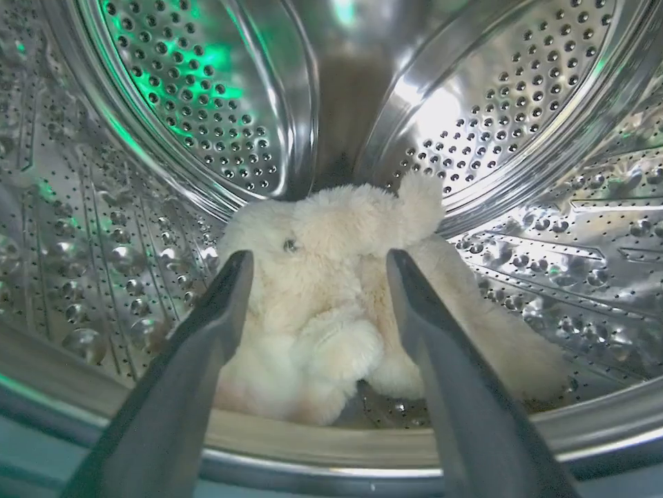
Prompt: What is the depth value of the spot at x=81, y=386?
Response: 112 millimeters

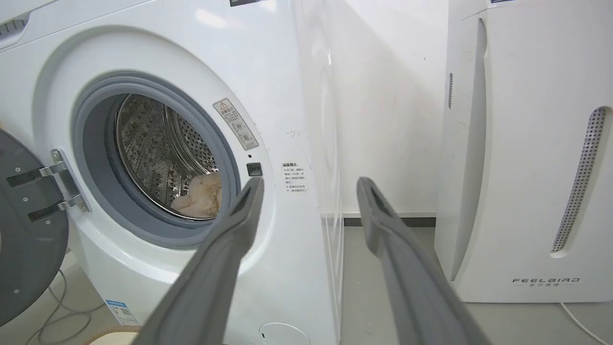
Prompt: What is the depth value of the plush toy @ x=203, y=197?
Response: 633 millimeters

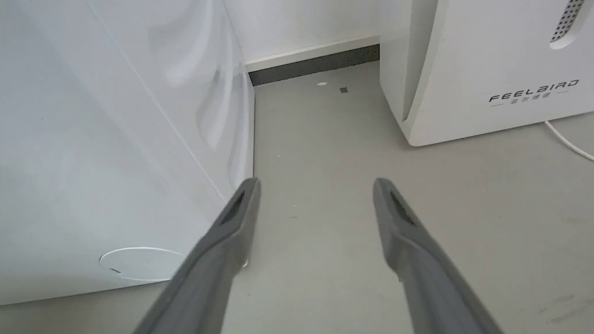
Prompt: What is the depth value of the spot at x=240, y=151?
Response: 497 millimeters

